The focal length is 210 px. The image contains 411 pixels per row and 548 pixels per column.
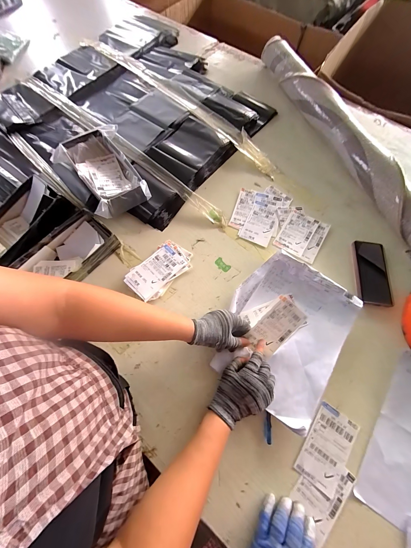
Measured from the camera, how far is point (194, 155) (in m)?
0.608

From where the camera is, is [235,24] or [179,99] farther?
[235,24]

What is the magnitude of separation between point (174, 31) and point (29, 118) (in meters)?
0.646

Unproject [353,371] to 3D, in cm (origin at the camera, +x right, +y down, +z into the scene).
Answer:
(30.2, 19.9, 43.9)

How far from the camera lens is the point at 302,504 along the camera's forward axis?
358mm

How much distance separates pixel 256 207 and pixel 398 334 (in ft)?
1.407

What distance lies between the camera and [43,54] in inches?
35.07

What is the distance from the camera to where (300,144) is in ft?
2.028

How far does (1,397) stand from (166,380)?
299 millimetres

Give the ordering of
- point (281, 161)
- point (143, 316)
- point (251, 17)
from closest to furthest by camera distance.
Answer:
point (143, 316)
point (281, 161)
point (251, 17)

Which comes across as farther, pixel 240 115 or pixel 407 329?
pixel 240 115

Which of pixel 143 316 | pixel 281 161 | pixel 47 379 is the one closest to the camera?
pixel 47 379

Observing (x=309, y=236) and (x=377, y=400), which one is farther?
(x=309, y=236)

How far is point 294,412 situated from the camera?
15.56 inches

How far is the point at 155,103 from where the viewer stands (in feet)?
2.193

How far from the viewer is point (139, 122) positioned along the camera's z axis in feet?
2.107

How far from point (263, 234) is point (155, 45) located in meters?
0.850

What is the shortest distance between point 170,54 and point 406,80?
127.7 centimetres

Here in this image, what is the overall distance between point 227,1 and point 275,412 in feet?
5.367

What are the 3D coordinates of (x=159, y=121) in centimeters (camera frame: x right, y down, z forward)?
(-14.0, -45.9, 64.8)

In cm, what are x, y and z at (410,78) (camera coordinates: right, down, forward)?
(108.8, -103.9, 114.3)

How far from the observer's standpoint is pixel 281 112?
69.4cm

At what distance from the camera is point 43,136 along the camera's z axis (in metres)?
0.629
